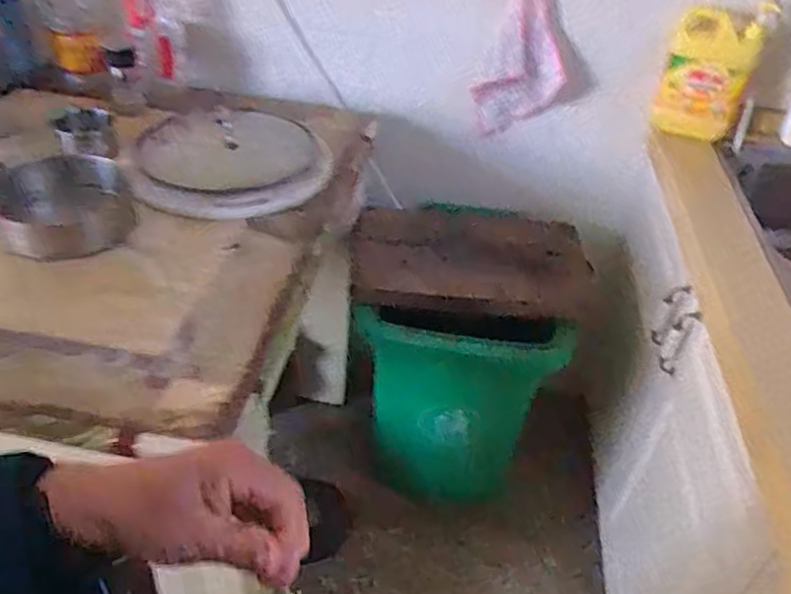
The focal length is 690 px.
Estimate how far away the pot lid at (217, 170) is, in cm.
120.1
